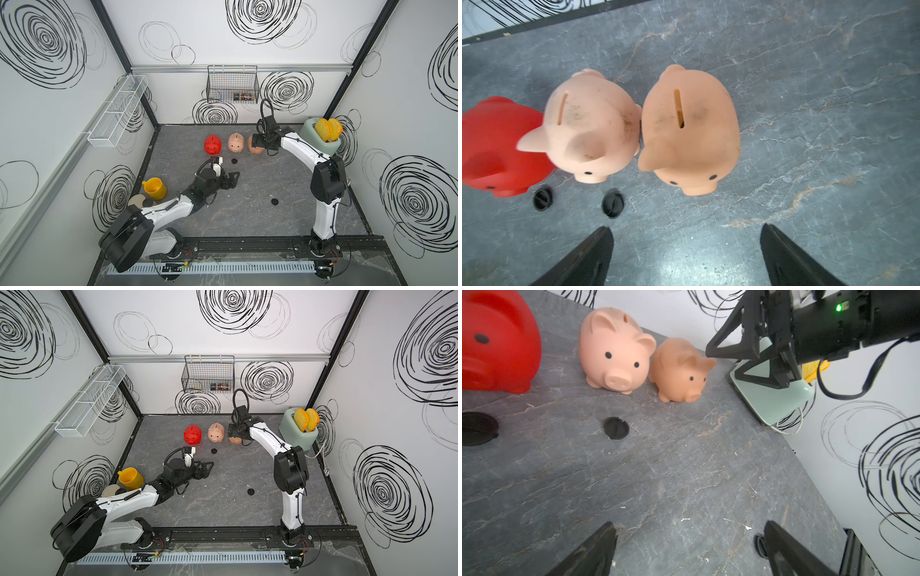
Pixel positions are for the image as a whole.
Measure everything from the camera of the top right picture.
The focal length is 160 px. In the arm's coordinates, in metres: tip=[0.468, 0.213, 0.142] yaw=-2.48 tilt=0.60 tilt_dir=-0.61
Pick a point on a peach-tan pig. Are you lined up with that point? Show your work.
Peach-tan pig: at (689, 129)
Spot straight below the gripper: (709, 192)
Offset right in the picture ≈ -0.007 m
Offset up in the picture ≈ 0.064 m
Picture right, in the arm's axes = (cos(yaw), sin(yaw)) = (cos(-2.48), sin(-2.48)) = (-0.789, -0.614)
Picture up, in the arm's axes = (-sin(yaw), cos(yaw)) = (0.614, -0.789)
Move = offset right × picture right + offset up × picture up = -0.007 × (-0.789, -0.614) + 0.064 × (0.614, -0.789) = (0.045, -0.046) m
New position = tip + move = (0.468, 0.213) + (0.045, -0.046) = (0.513, 0.167) m
Length of the move = √(0.045² + (-0.046)²) = 0.064 m
Lined up (within 0.02 m)? 0.064 ≥ 0.02, so no
